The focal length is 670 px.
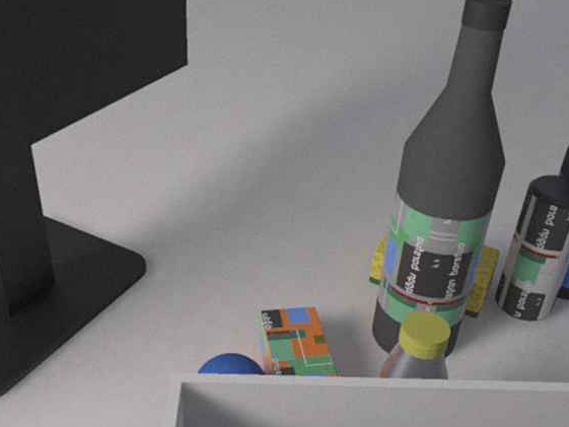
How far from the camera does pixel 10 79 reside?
19.79 inches

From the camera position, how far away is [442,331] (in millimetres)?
413

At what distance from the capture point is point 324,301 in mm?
639

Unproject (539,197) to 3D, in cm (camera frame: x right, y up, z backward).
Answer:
(21.7, 1.4, -56.9)

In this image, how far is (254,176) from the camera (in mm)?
830

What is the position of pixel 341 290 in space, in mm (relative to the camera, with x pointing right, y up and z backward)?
(56, -76, -654)

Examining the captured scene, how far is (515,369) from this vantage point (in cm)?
57.8

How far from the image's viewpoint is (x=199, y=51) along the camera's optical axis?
1.192m

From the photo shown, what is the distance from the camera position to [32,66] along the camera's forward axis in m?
0.553

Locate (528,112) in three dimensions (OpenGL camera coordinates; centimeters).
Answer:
(38.2, 15.8, -104.7)

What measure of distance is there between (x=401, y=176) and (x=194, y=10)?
0.999 metres

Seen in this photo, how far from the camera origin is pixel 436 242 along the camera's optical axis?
507 mm

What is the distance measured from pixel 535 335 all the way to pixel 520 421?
0.964 feet

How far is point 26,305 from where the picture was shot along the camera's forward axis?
23.37 inches
